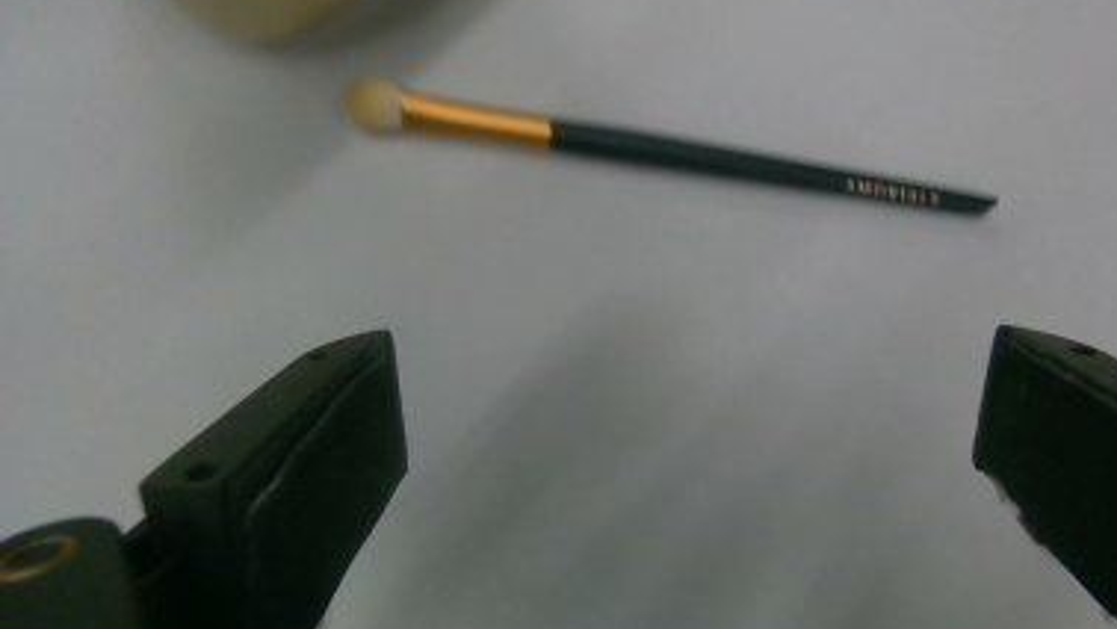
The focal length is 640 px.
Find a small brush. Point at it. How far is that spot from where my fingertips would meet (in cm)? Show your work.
Where the fingertips would meet: pixel (682, 355), depth: about 11.4 cm
Small brush: pixel (666, 152), depth: about 15.5 cm
Forward = object depth - fingertip depth = 15.5 - 11.4 = 4.1 cm
Right of the fingertips: about 0.0 cm
Down from the fingertips: about -4.6 cm
Straight-line distance = sqrt(forward^2 + right^2 + down^2) = sqrt(4.1^2 + 0.0^2 + (-4.6)^2) = 6.2 cm
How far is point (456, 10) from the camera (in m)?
0.160
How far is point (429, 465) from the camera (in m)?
0.145
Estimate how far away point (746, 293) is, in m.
0.154
